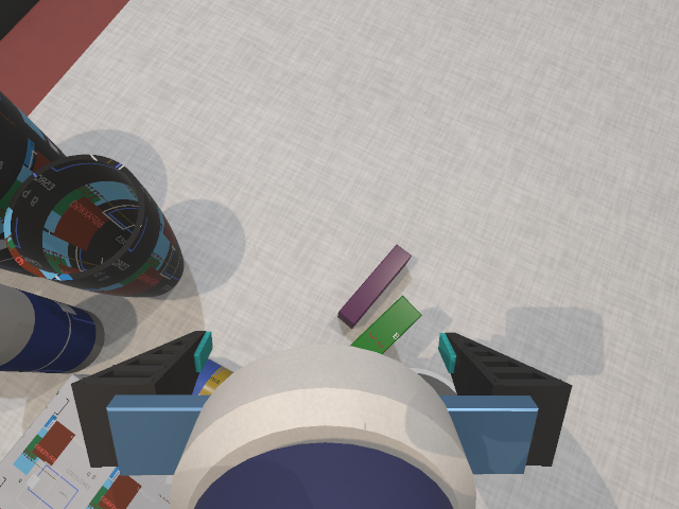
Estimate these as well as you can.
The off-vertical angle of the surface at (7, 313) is 26 degrees.
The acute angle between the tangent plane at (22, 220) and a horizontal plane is 89 degrees.
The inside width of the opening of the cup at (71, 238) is 8.0 cm.
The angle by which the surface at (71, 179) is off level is 88 degrees.
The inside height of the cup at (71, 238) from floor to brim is 12.4 cm.
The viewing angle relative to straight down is 17 degrees.
